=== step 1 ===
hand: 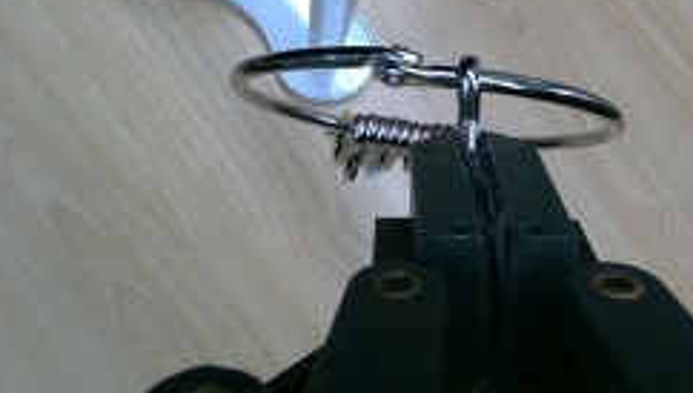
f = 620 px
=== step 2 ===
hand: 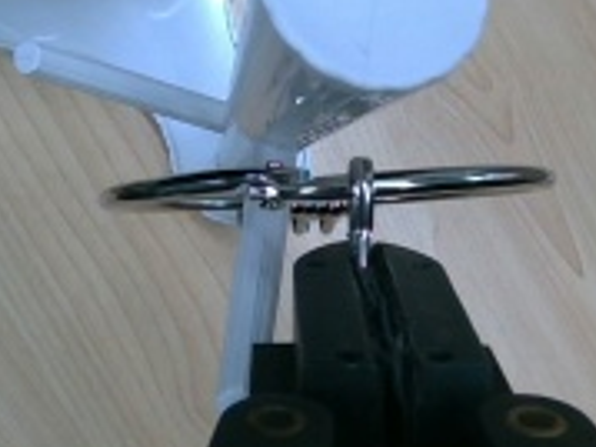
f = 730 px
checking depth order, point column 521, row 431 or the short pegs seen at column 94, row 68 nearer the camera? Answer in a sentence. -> Comparing how far point column 521, row 431 and the short pegs seen at column 94, row 68 are from the camera, the nearer is point column 521, row 431.
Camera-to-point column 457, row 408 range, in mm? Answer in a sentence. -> As far as I can tell, point column 457, row 408 is 78 millimetres from the camera.
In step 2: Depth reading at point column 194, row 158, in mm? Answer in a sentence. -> Point column 194, row 158 has a depth from the camera of 307 millimetres.
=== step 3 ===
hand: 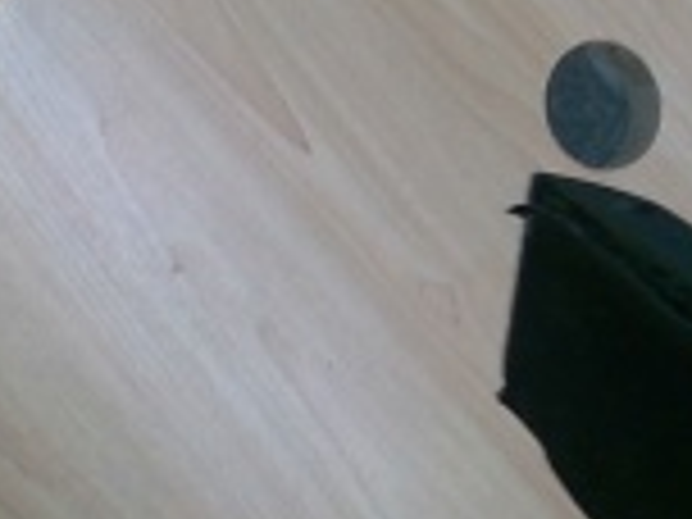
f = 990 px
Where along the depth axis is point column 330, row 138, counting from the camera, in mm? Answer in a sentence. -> Along the camera's viewing axis, point column 330, row 138 is 356 millimetres out.
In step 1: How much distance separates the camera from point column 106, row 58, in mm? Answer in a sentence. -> The distance from the camera to point column 106, row 58 is 359 millimetres.
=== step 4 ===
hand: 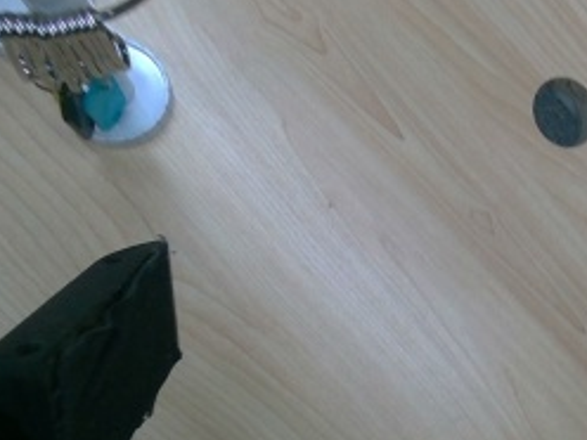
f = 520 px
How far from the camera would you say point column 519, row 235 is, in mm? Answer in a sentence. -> Relative to the camera, point column 519, row 235 sits at a depth of 321 millimetres.
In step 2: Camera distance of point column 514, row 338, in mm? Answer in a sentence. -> Measured from the camera, point column 514, row 338 is 333 millimetres away.
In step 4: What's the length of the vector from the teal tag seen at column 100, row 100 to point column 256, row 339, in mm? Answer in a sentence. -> The 3D distance between the teal tag seen at column 100, row 100 and point column 256, row 339 comes to 150 millimetres.
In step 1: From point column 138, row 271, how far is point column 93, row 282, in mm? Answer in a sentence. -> The straight-line distance between point column 138, row 271 and point column 93, row 282 is 24 millimetres.
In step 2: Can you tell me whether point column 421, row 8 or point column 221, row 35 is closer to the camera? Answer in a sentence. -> Out of point column 421, row 8 and point column 221, row 35, closest to the camera is point column 421, row 8.
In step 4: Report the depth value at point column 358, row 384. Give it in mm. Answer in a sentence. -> Relative to the camera, point column 358, row 384 sits at a depth of 299 millimetres.
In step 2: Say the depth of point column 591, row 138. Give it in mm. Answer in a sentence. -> The z-distance from the camera to point column 591, row 138 is 334 millimetres.
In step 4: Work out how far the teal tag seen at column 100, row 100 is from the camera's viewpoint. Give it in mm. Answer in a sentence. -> The teal tag seen at column 100, row 100 sits 266 millimetres from the camera.
